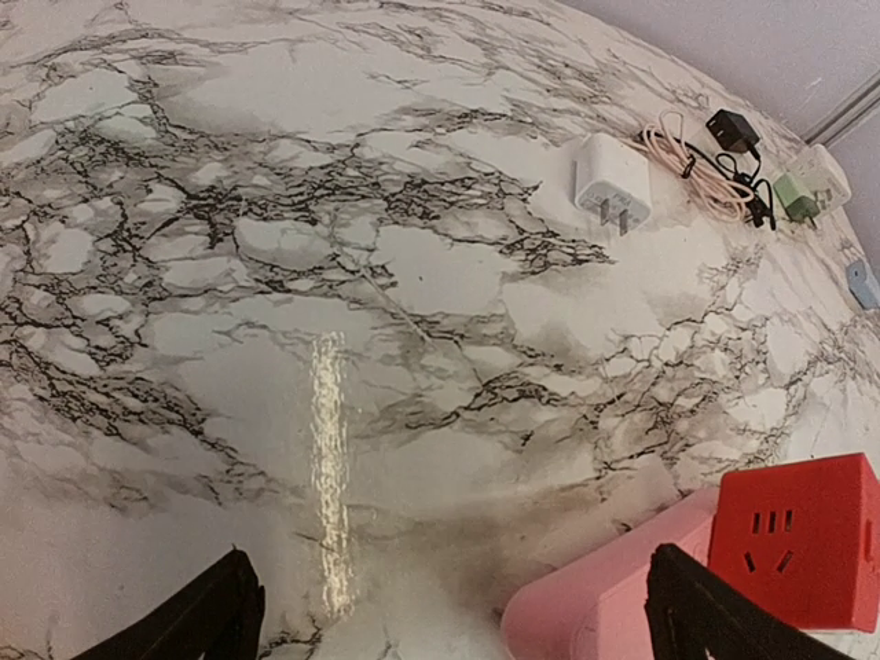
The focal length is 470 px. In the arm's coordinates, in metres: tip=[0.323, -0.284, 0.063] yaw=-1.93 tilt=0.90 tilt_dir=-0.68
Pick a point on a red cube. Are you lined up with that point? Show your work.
Red cube: pixel (795, 525)
Spot straight below the gripper: (391, 564)
Error right in the picture ≈ 0.116 m
Error up in the picture ≈ 0.000 m
Picture right, in the arm's axes = (cos(yaw), sin(yaw)) = (cos(-1.93), sin(-1.93)) = (-0.352, -0.936)
Picture up, in the arm's axes = (-sin(yaw), cos(yaw)) = (0.936, -0.352)
Move = error right × picture right + error up × picture up = 0.116 × (-0.352, -0.936) + 0.000 × (0.936, -0.352) = (-0.041, -0.109) m
Goal = tip + move = (0.323, -0.284) + (-0.041, -0.109) = (0.282, -0.393) m
Length of the move = √((-0.041)² + (-0.109)²) = 0.116 m
Lined up (within 0.02 m)? 0.116 ≥ 0.02, so no
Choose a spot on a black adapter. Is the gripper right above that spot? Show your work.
Black adapter: pixel (729, 127)
Spot straight below the gripper: (391, 564)
Error right in the picture ≈ 0.296 m
Error up in the picture ≈ 0.330 m
Picture right, in the arm's axes = (cos(yaw), sin(yaw)) = (cos(-1.93), sin(-1.93)) = (-0.352, -0.936)
Picture up, in the arm's axes = (-sin(yaw), cos(yaw)) = (0.936, -0.352)
Move = error right × picture right + error up × picture up = 0.296 × (-0.352, -0.936) + 0.330 × (0.936, -0.352) = (0.205, -0.393) m
Goal = tip + move = (0.323, -0.284) + (0.205, -0.393) = (0.528, -0.677) m
Length of the move = √(0.205² + (-0.393)²) = 0.443 m
Lined up (within 0.02 m)? 0.443 ≥ 0.02, so no
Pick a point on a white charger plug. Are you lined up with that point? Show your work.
White charger plug: pixel (612, 179)
Spot straight below the gripper: (391, 564)
Error right in the picture ≈ 0.102 m
Error up in the picture ≈ 0.174 m
Picture right, in the arm's axes = (cos(yaw), sin(yaw)) = (cos(-1.93), sin(-1.93)) = (-0.352, -0.936)
Picture up, in the arm's axes = (-sin(yaw), cos(yaw)) = (0.936, -0.352)
Move = error right × picture right + error up × picture up = 0.102 × (-0.352, -0.936) + 0.174 × (0.936, -0.352) = (0.127, -0.157) m
Goal = tip + move = (0.323, -0.284) + (0.127, -0.157) = (0.450, -0.441) m
Length of the move = √(0.127² + (-0.157)²) = 0.202 m
Lined up (within 0.02 m)? 0.202 ≥ 0.02, so no
